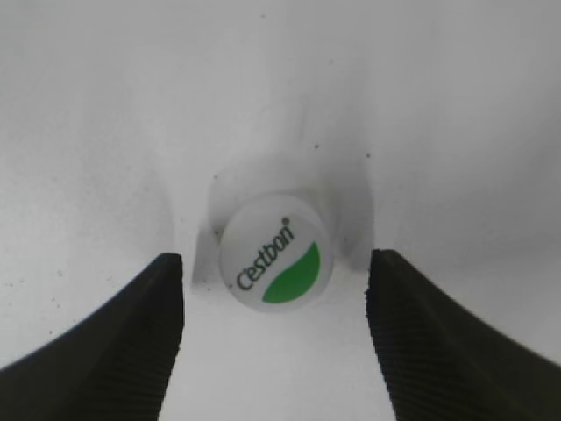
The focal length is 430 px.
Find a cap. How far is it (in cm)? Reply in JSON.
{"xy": [275, 260], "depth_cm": 10.7}
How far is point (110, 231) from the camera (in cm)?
12.0
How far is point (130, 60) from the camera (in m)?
0.108
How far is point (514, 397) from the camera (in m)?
0.059
